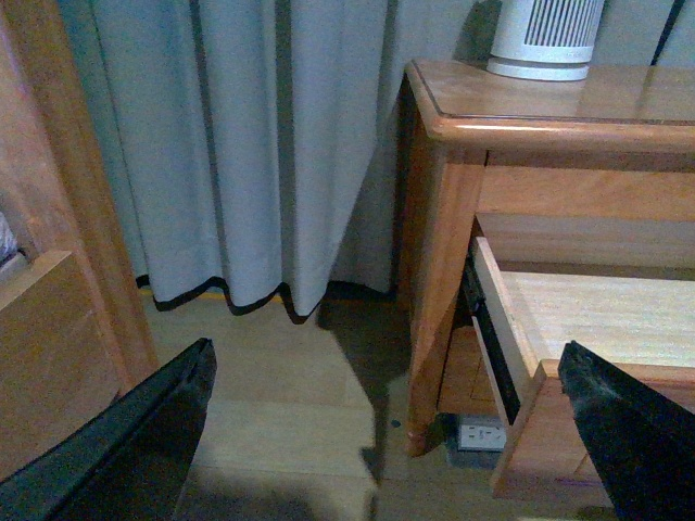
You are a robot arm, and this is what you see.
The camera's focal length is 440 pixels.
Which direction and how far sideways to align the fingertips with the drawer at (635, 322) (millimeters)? From here, 249 mm to the right.
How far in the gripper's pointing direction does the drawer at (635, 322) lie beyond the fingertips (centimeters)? The drawer at (635, 322): 22.9 cm.
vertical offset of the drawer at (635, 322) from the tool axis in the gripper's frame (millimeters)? It's 166 mm down.
